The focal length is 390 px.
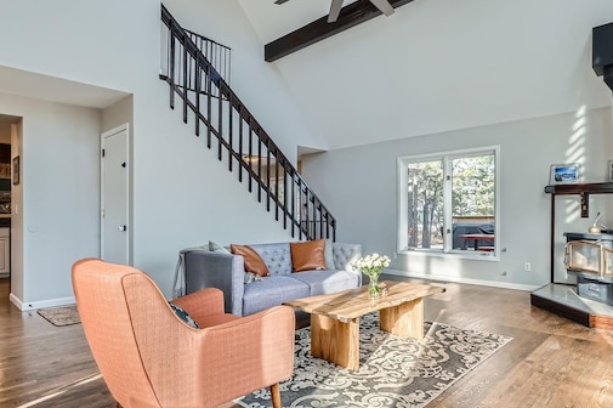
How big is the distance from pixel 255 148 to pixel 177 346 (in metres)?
5.11

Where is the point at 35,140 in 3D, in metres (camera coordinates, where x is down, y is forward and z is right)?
(-0.79, 5.17, -3.37)

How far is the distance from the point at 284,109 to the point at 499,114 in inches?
151

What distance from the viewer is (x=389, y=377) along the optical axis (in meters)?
2.75

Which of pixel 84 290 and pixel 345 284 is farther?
pixel 345 284

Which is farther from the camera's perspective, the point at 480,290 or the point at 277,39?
the point at 277,39

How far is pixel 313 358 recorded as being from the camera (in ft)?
10.2

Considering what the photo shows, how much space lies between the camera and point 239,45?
6.98 meters

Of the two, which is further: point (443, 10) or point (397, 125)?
point (397, 125)

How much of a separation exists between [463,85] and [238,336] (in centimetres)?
530

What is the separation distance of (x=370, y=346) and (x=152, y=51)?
13.7 feet

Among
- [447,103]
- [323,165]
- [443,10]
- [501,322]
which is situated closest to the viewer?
[501,322]

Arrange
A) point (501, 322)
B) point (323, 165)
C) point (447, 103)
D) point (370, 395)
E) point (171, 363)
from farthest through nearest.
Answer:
point (323, 165) → point (447, 103) → point (501, 322) → point (370, 395) → point (171, 363)

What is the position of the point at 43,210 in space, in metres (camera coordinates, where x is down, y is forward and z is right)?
(0.09, 5.20, -3.32)

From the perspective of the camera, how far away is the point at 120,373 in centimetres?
182

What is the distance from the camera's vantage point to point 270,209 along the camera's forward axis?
237 inches

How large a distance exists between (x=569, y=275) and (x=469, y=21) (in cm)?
367

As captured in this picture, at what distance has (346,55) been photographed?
252 inches

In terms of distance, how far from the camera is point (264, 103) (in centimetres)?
735

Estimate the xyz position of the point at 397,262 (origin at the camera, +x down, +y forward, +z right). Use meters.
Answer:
(1.12, 7.33, 1.74)

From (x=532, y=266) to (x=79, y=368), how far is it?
569cm

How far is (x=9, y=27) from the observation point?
3.96 meters

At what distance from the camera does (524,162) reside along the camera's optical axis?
18.9 feet
